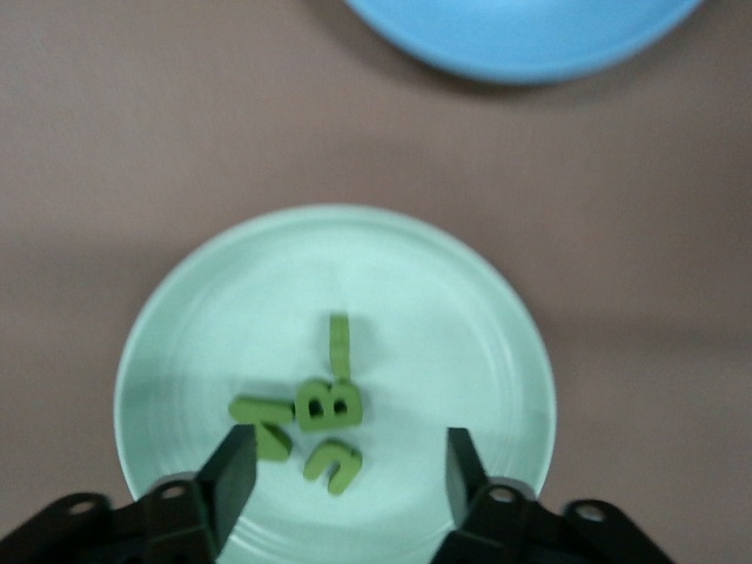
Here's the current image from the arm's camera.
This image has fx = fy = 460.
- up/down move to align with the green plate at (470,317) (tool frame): up: 45mm
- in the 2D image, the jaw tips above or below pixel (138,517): above
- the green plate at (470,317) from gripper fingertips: 81mm
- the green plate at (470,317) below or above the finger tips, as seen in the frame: above
